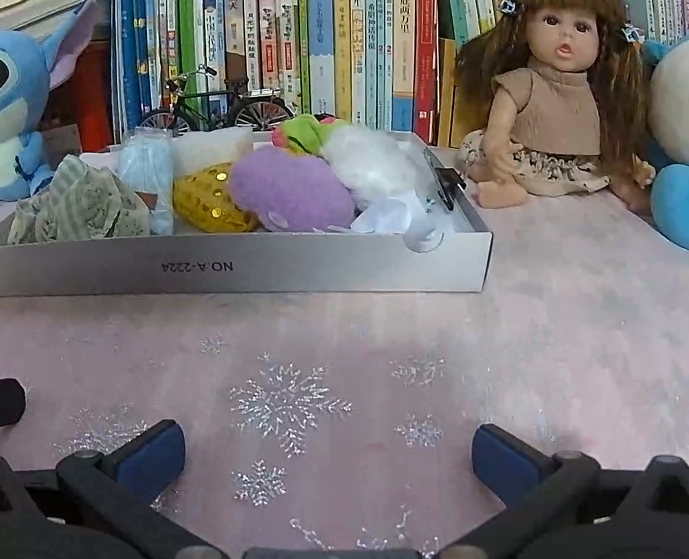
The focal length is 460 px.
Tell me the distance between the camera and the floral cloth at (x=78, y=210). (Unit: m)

Depth: 0.218 m.

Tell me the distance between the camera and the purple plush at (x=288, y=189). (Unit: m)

Depth: 0.252 m.

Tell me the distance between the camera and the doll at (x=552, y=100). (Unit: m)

Depth: 0.361 m.

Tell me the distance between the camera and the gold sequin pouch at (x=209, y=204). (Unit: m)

Depth: 0.268 m.

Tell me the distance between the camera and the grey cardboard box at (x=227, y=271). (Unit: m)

Depth: 0.221 m.

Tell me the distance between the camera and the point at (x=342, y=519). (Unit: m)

Depth: 0.128 m.

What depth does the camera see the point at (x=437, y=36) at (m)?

About 0.442 m.

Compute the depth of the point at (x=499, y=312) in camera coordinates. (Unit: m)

Roughly 0.224 m.

